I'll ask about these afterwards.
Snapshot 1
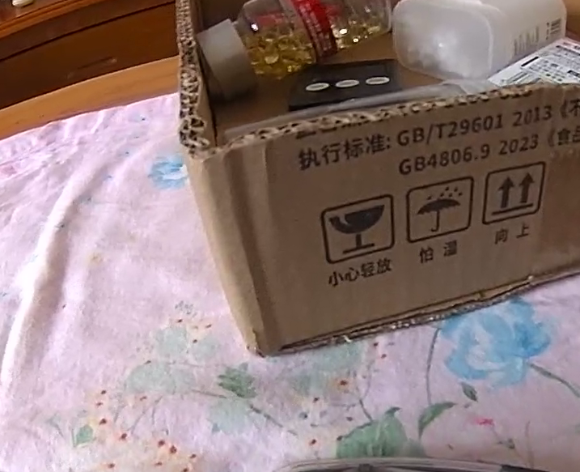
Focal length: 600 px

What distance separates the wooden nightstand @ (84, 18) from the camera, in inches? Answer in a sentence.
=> The image puts the wooden nightstand @ (84, 18) at a depth of 38.4 in.
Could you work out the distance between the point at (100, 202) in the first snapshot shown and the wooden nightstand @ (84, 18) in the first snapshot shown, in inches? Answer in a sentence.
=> As the crow flies, the point at (100, 202) in the first snapshot shown to the wooden nightstand @ (84, 18) in the first snapshot shown is 32.9 in.
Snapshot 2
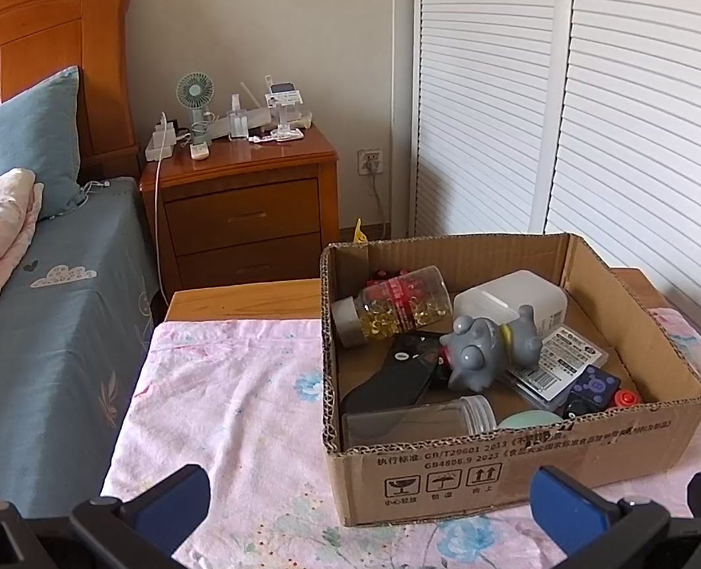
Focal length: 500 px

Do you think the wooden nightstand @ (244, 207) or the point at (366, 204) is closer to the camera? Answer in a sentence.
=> For the wooden nightstand @ (244, 207) versus the point at (366, 204), closer to the camera is the wooden nightstand @ (244, 207).
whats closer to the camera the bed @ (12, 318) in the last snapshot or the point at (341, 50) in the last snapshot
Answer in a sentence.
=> Of the bed @ (12, 318) in the last snapshot and the point at (341, 50) in the last snapshot, the shallower in depth is the bed @ (12, 318) in the last snapshot.
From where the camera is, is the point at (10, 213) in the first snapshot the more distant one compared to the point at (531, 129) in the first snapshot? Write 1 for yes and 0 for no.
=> 1
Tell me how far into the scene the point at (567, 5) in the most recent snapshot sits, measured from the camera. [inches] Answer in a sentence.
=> The distance from the camera to the point at (567, 5) in the most recent snapshot is 26.3 in.
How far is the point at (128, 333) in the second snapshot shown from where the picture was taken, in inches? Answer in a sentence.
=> The point at (128, 333) in the second snapshot shown has a depth from the camera of 34.1 in.
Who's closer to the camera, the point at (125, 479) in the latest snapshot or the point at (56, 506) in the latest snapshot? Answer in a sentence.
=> Out of the point at (125, 479) in the latest snapshot and the point at (56, 506) in the latest snapshot, closest to the camera is the point at (125, 479) in the latest snapshot.
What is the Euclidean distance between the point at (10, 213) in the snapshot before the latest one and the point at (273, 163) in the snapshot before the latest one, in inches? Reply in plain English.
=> Straight-line distance, the point at (10, 213) in the snapshot before the latest one to the point at (273, 163) in the snapshot before the latest one: 8.0 in.
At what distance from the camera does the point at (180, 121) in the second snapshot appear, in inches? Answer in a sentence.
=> The depth of the point at (180, 121) in the second snapshot is 52.2 in.
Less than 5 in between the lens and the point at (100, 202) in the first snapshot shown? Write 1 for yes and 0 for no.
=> 0
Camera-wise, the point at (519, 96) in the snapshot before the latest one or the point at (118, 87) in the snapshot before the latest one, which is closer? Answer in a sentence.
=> The nearer to the camera, of the point at (519, 96) in the snapshot before the latest one and the point at (118, 87) in the snapshot before the latest one, is the point at (519, 96) in the snapshot before the latest one.
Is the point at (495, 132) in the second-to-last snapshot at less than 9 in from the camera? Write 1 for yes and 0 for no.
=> 1
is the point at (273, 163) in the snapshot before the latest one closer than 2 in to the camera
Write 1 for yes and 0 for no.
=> 0
